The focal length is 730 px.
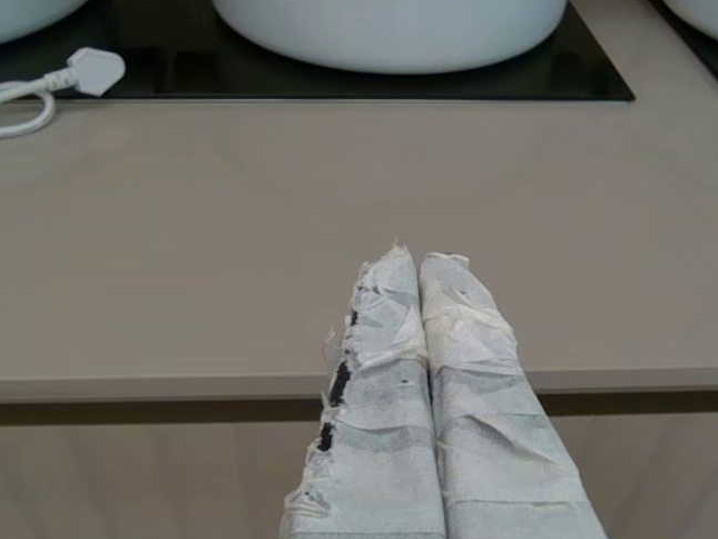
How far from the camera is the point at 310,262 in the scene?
1.383 feet

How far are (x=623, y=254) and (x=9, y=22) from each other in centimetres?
49.7

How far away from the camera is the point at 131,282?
40.7 centimetres

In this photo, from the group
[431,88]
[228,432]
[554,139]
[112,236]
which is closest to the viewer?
[228,432]

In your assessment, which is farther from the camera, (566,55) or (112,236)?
(566,55)

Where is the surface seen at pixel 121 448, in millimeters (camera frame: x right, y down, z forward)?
(-128, 97, 388)

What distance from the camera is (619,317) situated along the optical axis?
1.303ft

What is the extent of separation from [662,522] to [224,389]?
0.999 feet

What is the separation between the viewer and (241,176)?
48.3 centimetres

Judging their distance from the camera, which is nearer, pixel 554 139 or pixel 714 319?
pixel 714 319

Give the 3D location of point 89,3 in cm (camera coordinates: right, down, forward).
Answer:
(-24.1, -23.7, 66.8)

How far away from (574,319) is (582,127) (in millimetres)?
202

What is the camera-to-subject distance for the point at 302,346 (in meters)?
0.375

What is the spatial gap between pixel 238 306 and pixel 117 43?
0.329 metres

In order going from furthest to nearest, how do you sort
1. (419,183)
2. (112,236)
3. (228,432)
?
(419,183) > (112,236) > (228,432)

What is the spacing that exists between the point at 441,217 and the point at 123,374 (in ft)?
0.700

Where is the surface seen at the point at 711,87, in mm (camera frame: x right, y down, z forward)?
(287, -147, 598)

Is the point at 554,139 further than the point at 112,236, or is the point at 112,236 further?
the point at 554,139

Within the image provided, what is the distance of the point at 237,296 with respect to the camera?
0.400 meters

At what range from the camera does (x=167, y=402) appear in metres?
0.374

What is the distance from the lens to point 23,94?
1.707ft

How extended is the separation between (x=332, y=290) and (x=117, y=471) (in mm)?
158

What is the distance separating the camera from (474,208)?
46.5cm
